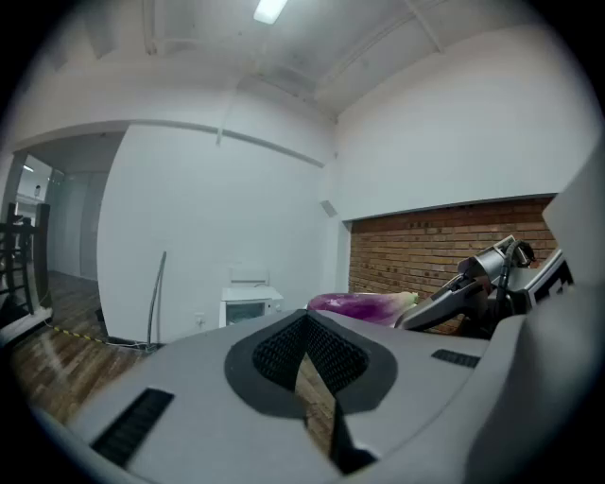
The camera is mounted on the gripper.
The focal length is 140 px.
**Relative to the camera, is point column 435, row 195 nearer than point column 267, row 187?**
yes

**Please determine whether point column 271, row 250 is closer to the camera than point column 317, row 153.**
yes

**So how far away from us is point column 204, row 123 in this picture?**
3.1 ft

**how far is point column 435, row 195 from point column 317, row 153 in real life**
4.4 ft

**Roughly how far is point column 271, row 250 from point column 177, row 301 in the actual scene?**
3.2 ft

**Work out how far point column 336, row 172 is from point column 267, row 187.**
2.8 ft

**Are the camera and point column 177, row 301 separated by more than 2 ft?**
yes

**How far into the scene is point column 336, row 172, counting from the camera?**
5.4 ft

